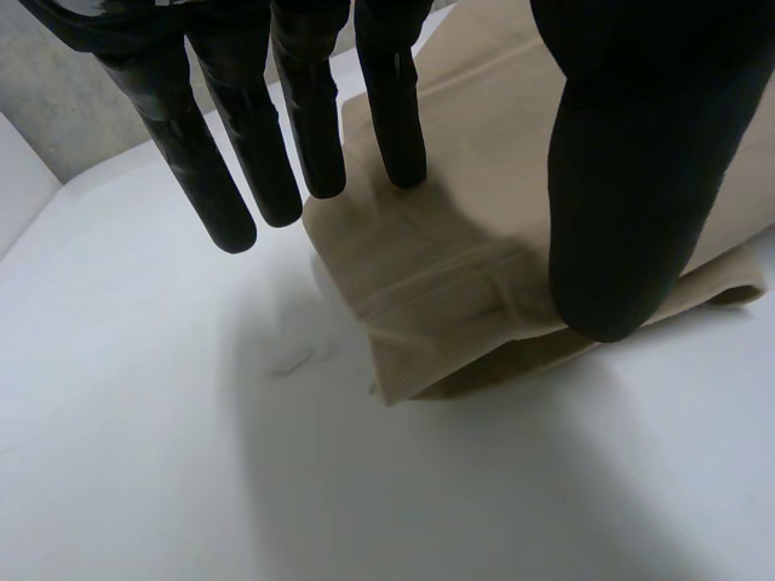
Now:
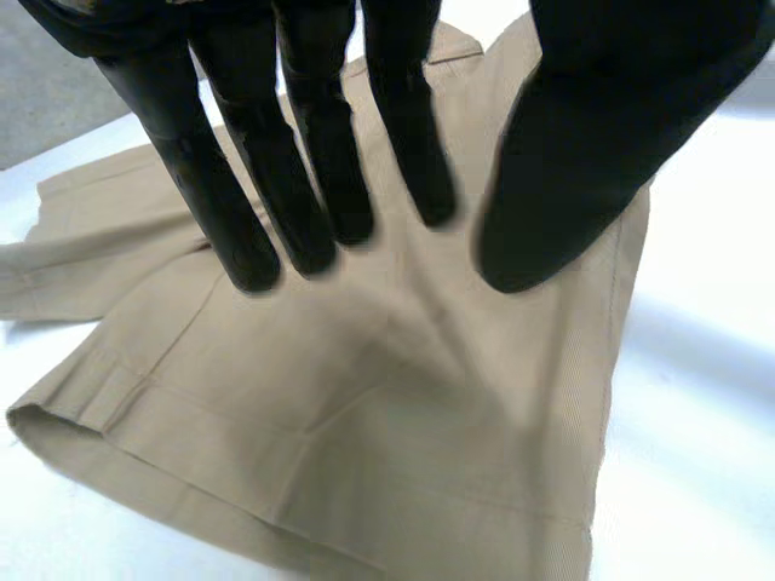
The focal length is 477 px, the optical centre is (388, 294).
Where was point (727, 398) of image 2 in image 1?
out of view
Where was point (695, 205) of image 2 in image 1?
out of view
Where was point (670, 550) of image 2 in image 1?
out of view
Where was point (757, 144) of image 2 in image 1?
out of view
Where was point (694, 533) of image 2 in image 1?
out of view
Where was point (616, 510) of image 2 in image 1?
out of view
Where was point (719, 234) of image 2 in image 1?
out of view
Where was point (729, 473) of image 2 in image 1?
out of view
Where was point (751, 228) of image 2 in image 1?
out of view
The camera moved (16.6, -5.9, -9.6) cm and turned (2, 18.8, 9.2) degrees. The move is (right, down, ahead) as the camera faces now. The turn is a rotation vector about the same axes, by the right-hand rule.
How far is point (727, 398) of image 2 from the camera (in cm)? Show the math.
Same point in image 1: out of view, so can't triangulate
Estimated depth ≈ 24.6 cm
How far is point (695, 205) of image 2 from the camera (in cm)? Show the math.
Same point in image 1: out of view, so can't triangulate
Estimated depth ≈ 32.4 cm
